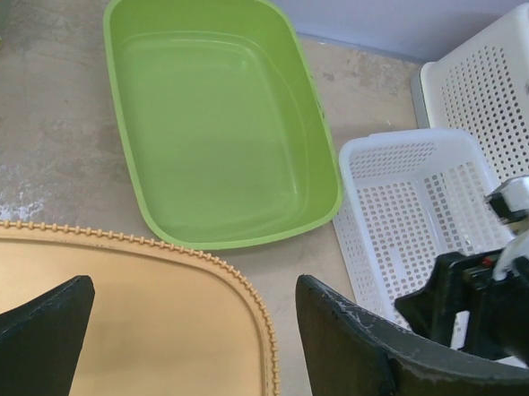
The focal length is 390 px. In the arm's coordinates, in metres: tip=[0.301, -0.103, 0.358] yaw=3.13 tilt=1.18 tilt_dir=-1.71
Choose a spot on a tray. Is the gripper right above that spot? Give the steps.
Tray: at (177, 371)
Going straight down, the gripper lands at: (171, 295)
Error right in the image ≈ 0.004 m
Error up in the image ≈ -0.035 m
Image right, in the arm's axes = (cos(yaw), sin(yaw)) = (cos(3.13), sin(3.13)) = (-1.000, 0.012)
Image up, in the arm's axes = (-sin(yaw), cos(yaw)) = (-0.012, -1.000)
Move = error right * image right + error up * image up = 0.004 * (-1.000, 0.012) + (-0.035) * (-0.012, -1.000) = (-0.004, 0.035) m
Goal = tip + move = (0.301, -0.103) + (-0.004, 0.035) = (0.297, -0.068) m
Length of the move = sqrt((-0.004)^2 + 0.035^2) = 0.035 m
Lined up (within 0.02 m)? 0.035 >= 0.02, so no
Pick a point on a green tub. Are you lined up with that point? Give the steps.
Green tub: at (227, 138)
Going straight down, the gripper lands at: (171, 295)
Error right in the image ≈ 0.132 m
Error up in the image ≈ 0.269 m
Image right, in the arm's axes = (cos(yaw), sin(yaw)) = (cos(3.13), sin(3.13)) = (-1.000, 0.012)
Image up, in the arm's axes = (-sin(yaw), cos(yaw)) = (-0.012, -1.000)
Move = error right * image right + error up * image up = 0.132 * (-1.000, 0.012) + 0.269 * (-0.012, -1.000) = (-0.135, -0.267) m
Goal = tip + move = (0.301, -0.103) + (-0.135, -0.267) = (0.166, -0.370) m
Length of the move = sqrt((-0.135)^2 + (-0.267)^2) = 0.299 m
Lined up (within 0.02 m)? 0.299 >= 0.02, so no
